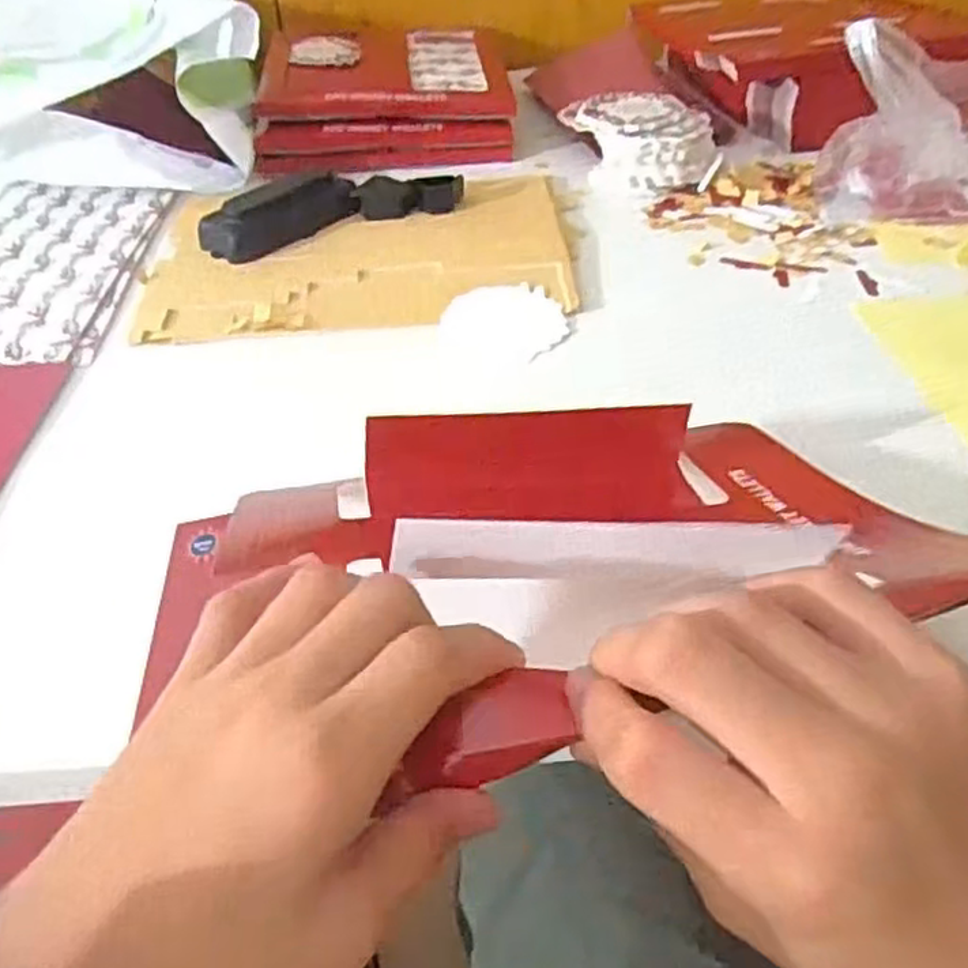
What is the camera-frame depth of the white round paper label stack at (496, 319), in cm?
50.4
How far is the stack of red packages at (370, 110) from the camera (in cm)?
72.5
